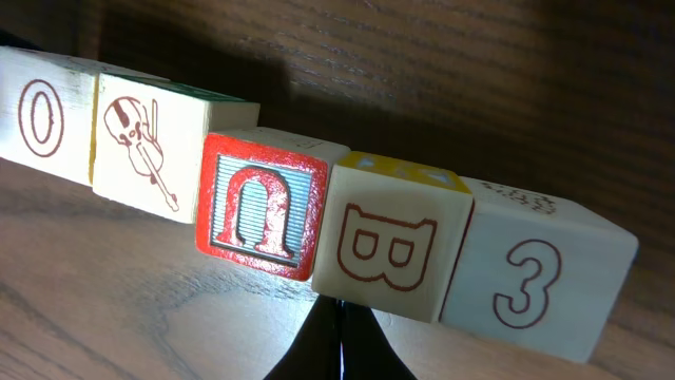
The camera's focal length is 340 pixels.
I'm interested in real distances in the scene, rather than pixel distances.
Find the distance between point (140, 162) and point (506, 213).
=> Somewhere around 8.3 cm.
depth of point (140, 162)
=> Roughly 8.2 cm.
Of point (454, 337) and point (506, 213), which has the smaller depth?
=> Point (506, 213).
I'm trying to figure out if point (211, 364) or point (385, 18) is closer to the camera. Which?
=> Pretty sure it's point (385, 18).
